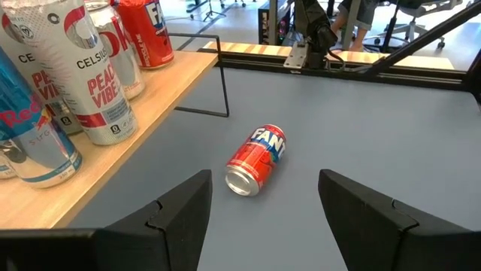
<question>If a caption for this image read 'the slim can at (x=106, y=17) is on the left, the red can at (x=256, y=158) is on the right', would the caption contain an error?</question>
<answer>no</answer>
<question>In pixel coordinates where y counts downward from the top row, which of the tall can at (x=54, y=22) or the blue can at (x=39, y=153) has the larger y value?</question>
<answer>the blue can</answer>
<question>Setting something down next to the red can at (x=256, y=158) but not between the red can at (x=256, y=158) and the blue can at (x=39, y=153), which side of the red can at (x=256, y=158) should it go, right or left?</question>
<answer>right</answer>
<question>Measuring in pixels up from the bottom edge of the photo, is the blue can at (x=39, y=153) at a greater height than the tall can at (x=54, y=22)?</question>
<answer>no</answer>
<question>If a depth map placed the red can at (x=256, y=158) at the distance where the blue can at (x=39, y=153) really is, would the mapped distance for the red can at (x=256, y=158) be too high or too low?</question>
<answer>too low</answer>
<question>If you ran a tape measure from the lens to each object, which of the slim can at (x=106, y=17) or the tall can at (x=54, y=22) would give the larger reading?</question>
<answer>the slim can</answer>
